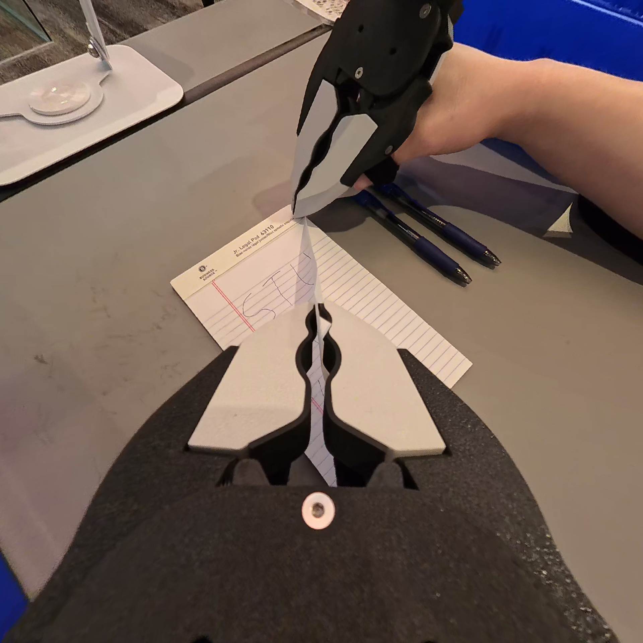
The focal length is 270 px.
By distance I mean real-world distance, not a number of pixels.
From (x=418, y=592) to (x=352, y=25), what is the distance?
0.261 metres

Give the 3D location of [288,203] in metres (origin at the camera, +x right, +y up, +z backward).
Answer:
(-0.031, 0.112, -0.255)

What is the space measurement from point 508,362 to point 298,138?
234 millimetres

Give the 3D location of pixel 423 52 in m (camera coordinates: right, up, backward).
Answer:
(0.056, 0.148, -0.148)

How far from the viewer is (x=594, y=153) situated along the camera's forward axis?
0.195 metres

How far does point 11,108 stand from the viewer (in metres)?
0.293

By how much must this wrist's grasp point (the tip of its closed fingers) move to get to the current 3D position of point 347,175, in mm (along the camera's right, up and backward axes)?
(19, 96, -49)

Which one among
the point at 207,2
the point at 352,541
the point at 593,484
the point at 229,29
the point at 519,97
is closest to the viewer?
the point at 352,541

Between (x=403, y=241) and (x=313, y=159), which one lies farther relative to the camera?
(x=403, y=241)

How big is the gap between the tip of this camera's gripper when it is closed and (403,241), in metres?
0.135

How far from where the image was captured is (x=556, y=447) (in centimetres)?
17.6

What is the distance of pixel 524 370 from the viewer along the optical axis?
19.5 cm

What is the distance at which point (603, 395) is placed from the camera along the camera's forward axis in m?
0.189

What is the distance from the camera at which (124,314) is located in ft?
0.688

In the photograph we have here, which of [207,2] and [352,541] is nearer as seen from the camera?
[352,541]

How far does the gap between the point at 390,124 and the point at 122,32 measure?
270.2 cm

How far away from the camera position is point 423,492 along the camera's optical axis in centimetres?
5.6

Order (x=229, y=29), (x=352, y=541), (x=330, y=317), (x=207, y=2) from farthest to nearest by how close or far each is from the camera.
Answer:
(x=207, y=2) → (x=229, y=29) → (x=330, y=317) → (x=352, y=541)

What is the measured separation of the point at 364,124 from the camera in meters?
0.178

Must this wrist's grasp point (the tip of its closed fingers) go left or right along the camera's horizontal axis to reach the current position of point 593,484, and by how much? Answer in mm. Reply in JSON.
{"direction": "right", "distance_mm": 170}

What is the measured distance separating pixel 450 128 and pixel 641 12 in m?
0.330

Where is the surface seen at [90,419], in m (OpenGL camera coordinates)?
(-0.154, -0.065, -0.180)

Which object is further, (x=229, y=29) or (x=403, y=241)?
(x=229, y=29)

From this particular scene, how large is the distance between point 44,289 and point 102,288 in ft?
0.152

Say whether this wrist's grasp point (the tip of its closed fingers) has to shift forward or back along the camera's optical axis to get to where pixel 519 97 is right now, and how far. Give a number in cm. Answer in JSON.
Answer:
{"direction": "forward", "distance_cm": 4.3}

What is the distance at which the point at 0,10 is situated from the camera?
6.156ft

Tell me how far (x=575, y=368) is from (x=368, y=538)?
0.761 ft
